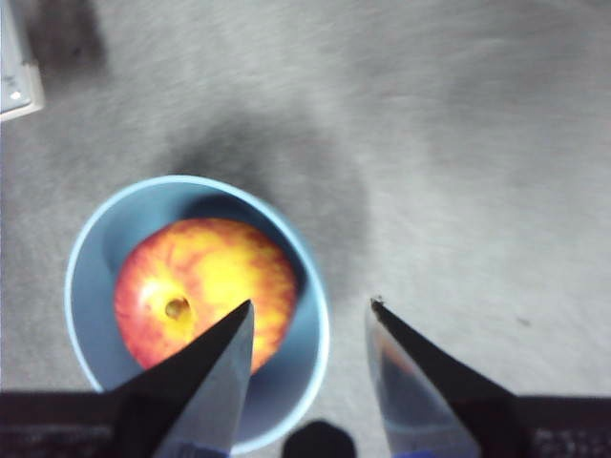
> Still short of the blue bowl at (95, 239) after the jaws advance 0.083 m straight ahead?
No
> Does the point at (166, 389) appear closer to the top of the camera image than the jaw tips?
No
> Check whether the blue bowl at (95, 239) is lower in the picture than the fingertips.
No
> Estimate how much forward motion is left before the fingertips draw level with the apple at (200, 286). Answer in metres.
Approx. 0.04 m
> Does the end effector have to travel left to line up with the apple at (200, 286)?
Yes
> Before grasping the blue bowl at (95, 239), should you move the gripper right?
No
